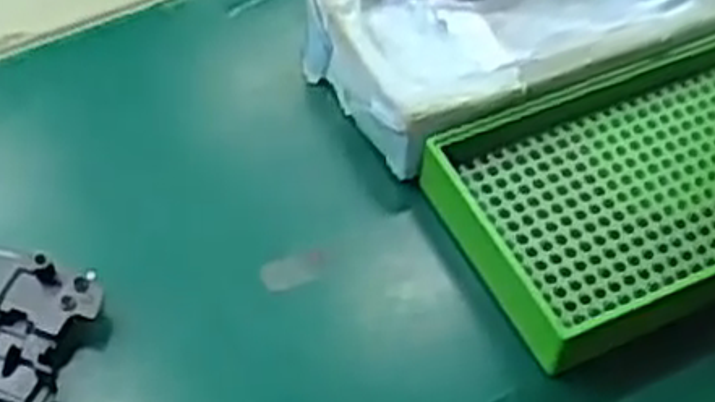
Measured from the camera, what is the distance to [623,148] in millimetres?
434

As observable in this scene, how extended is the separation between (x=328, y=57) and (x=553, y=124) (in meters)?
0.088

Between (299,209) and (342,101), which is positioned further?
(299,209)

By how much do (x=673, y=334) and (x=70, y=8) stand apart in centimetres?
27.6

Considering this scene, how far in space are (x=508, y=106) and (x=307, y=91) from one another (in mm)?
83

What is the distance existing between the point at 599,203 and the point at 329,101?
112 millimetres

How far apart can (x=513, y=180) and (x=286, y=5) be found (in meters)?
0.127

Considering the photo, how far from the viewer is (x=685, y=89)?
1.485ft

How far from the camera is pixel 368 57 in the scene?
42.9 centimetres

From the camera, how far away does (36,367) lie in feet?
1.201

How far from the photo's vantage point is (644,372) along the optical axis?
39.4 centimetres

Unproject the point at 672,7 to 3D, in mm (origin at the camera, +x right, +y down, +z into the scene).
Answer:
(121, -74, 460)

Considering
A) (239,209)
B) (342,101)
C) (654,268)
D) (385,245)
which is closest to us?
(654,268)

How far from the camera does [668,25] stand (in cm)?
45.2

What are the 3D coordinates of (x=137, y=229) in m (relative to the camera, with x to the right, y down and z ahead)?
(-0.093, 0.012, 0.506)

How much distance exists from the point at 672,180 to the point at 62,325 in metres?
0.217

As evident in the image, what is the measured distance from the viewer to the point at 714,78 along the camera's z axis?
45.9 cm

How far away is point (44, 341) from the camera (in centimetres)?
37.7

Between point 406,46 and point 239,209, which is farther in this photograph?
point 239,209

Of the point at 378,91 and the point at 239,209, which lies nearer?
the point at 378,91

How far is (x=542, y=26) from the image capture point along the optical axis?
1.514 ft

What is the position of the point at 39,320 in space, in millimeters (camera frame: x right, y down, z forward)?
(-101, 38, 381)

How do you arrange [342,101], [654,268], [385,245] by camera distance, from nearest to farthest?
[654,268] < [342,101] < [385,245]
